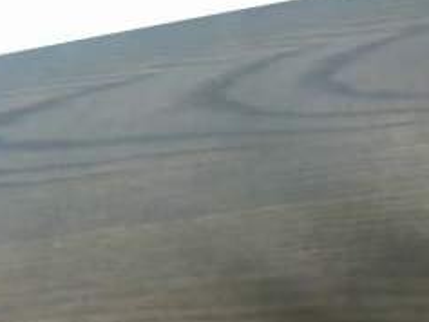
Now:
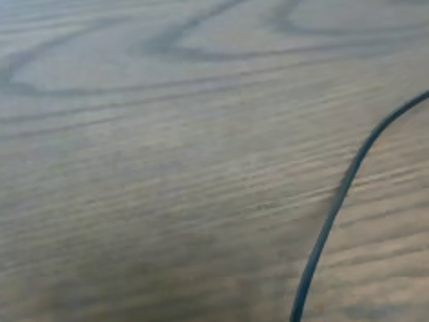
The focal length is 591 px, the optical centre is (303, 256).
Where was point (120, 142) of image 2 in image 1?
[422, 145]
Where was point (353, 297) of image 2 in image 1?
out of view
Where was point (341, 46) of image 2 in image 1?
out of view
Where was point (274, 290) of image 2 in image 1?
out of view
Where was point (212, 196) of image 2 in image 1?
out of view
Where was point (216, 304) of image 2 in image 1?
out of view
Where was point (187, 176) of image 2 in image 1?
out of view
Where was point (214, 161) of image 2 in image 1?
out of view
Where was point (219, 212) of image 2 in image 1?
out of view
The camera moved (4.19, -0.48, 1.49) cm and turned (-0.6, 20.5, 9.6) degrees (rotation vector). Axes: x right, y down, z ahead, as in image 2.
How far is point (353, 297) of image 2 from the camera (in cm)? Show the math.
In image 1: out of view, so can't triangulate
Depth by eye ≈ 33.6 cm
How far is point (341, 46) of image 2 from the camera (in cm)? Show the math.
In image 1: out of view, so can't triangulate
Depth by eye ≈ 43.7 cm
